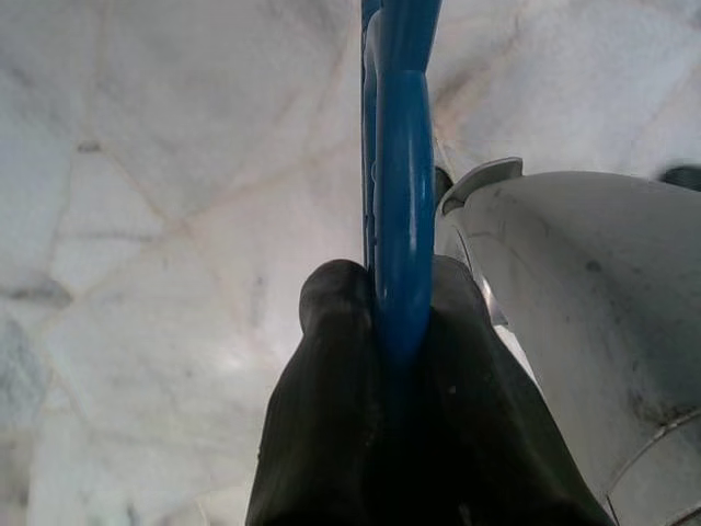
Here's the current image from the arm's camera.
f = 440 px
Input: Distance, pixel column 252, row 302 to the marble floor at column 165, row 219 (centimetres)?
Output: 16.9 cm
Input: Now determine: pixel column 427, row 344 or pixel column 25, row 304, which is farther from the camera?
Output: pixel column 25, row 304
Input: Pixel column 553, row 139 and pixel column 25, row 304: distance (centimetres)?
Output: 80.1 cm
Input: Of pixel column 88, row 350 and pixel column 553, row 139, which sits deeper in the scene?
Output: pixel column 88, row 350
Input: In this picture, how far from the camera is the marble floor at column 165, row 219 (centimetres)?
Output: 61.7 cm
